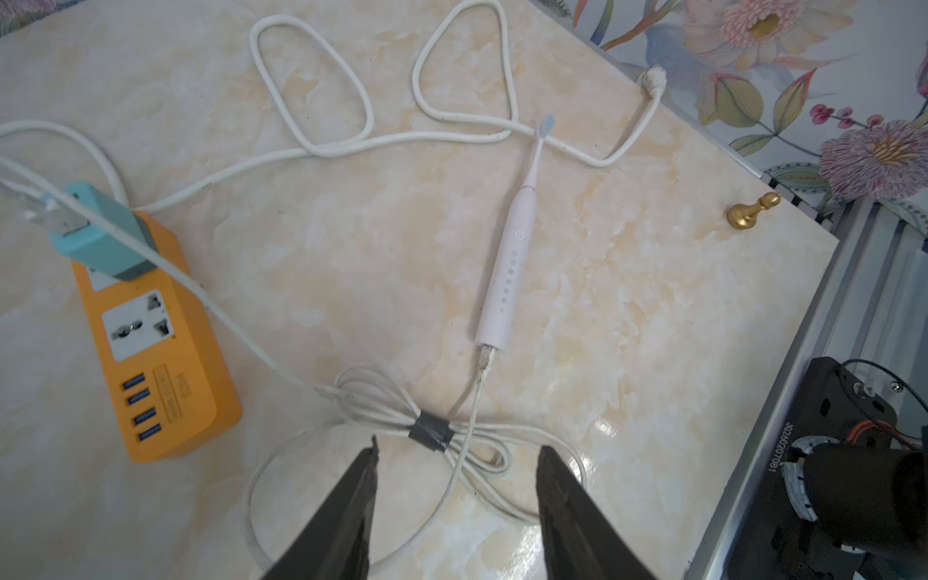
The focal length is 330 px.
Q1. Taking image rows numbered from the top, is the row of the orange power strip minus the row of the teal cube adapter positive or negative?
A: negative
B: positive
A1. B: positive

Q2. Which half of the photo could be discarded by mistake without losing the teal cube adapter, right or left?
A: left
B: right
A2. B: right

Q3. To place a caption next to the orange power strip inside the gap between the orange power strip and the gripper, should it sit to the right or left of the orange power strip?
A: left
B: right
A3. B: right

